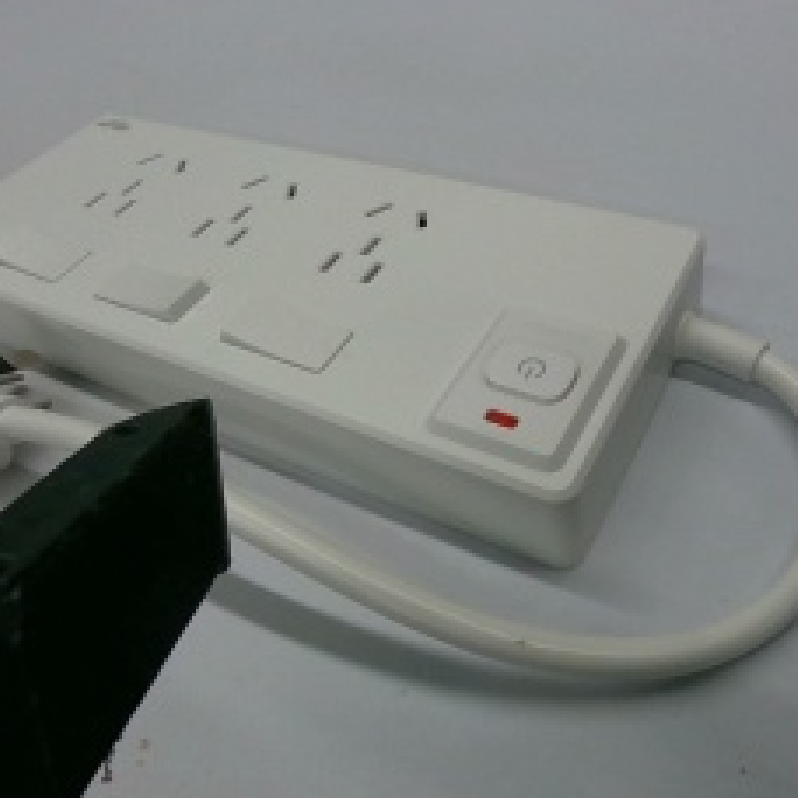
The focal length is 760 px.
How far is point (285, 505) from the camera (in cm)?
17.2
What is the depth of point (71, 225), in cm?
21.5
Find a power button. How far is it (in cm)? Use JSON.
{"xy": [530, 369], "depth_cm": 15.5}
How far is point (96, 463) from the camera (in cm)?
7.7
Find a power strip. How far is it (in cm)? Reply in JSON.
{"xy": [418, 320], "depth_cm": 17.3}
